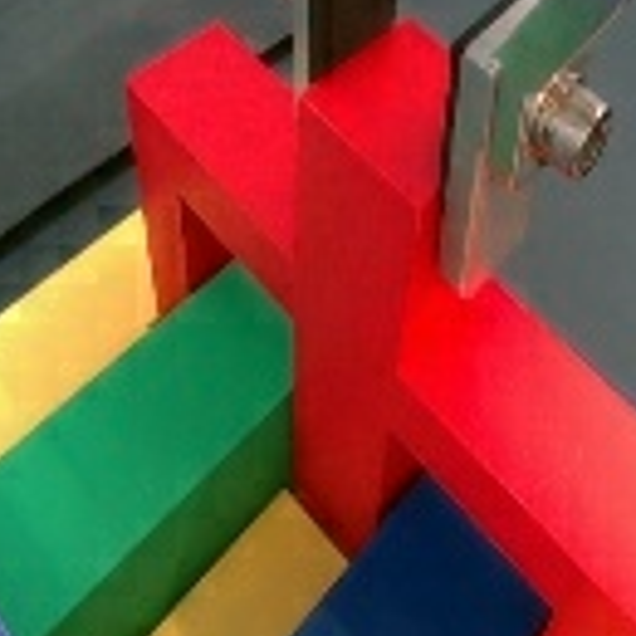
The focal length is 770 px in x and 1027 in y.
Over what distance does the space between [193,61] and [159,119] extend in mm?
18

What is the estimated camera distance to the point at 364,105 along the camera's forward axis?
140 millimetres

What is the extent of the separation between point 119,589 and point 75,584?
0.011 metres

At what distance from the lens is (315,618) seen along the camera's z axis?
0.543 feet

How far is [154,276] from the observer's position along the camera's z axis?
0.236 metres

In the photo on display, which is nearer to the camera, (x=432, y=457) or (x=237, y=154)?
(x=432, y=457)

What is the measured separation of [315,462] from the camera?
195 millimetres

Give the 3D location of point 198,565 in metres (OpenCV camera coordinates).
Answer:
(-0.031, 0.048, 0.198)

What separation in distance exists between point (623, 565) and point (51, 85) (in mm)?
291

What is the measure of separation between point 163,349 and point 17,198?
16.4 cm

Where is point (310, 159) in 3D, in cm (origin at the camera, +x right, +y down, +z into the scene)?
(-0.1, -2.3, 14.8)

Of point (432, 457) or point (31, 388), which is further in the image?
point (31, 388)

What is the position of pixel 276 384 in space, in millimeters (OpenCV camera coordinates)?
(-10, 13, 195)

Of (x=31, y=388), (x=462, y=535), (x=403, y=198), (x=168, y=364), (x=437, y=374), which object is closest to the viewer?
(x=403, y=198)

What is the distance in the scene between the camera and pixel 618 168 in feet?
1.201

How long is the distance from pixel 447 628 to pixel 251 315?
81 mm

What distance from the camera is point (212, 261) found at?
0.722 ft

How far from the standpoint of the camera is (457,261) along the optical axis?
0.133 m

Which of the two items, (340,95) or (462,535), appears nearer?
(340,95)

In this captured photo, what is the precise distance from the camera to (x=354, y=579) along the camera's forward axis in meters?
0.170

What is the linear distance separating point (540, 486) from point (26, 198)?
262mm

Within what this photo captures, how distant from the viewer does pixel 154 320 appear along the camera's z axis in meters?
0.243

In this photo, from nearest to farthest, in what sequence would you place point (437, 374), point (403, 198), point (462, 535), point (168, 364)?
point (403, 198) → point (437, 374) → point (462, 535) → point (168, 364)
